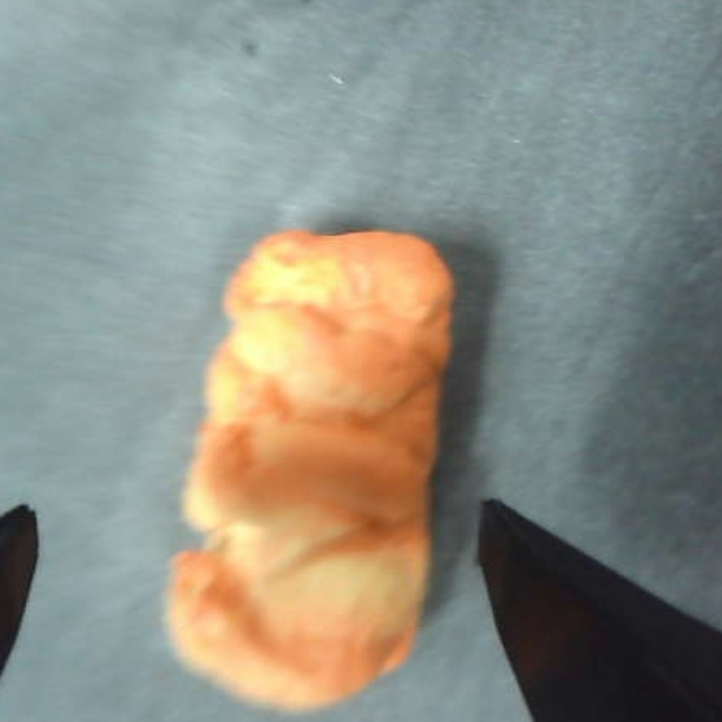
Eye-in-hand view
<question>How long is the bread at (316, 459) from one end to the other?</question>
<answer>Approx. 109 mm.</answer>
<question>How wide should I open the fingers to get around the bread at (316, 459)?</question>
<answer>Approx. 55 mm.</answer>
